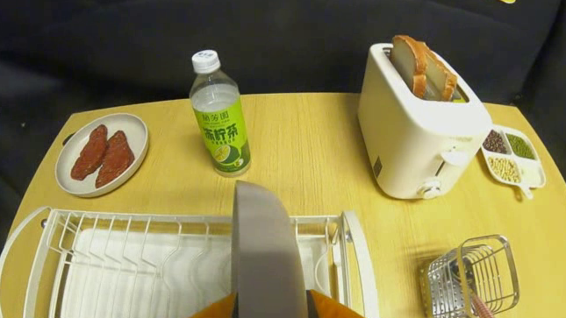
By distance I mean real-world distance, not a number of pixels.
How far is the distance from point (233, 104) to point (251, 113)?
208 millimetres

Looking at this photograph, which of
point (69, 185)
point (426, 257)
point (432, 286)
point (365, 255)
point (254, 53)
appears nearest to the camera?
point (365, 255)

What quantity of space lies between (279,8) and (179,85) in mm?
275

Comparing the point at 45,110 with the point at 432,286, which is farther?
the point at 45,110

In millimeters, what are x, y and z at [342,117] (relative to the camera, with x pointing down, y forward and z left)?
(-87, 513, -109)

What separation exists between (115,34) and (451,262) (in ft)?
2.197

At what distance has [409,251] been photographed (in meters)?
0.330

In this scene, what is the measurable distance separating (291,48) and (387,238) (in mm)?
429

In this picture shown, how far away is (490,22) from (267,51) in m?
0.555

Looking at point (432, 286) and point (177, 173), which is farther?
point (177, 173)

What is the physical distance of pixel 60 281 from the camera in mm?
282

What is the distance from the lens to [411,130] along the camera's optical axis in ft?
0.947

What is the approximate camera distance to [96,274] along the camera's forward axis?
0.296 meters

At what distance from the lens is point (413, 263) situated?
12.51 inches

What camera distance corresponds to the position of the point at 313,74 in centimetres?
58.4

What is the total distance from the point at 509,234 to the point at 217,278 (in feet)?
1.426

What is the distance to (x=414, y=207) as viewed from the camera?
0.378m

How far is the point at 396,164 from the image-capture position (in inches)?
13.29

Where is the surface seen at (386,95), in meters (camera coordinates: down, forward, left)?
(-0.094, 0.338, -0.130)

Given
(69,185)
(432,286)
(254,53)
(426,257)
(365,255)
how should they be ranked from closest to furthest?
1. (365,255)
2. (432,286)
3. (426,257)
4. (69,185)
5. (254,53)

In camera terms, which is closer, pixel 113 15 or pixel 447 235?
pixel 447 235

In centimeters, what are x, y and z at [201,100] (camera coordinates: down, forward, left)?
(-7.7, 30.8, 9.1)

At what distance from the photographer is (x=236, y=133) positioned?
0.354 meters
